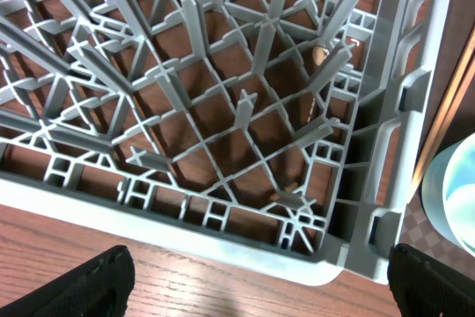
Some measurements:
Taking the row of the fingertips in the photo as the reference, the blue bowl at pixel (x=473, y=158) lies above it.
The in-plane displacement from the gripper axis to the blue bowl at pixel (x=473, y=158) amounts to 212 millimetres right and 51 millimetres down.
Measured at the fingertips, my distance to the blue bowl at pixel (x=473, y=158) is 283 millimetres.
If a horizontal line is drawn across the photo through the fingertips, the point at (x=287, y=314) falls below it.
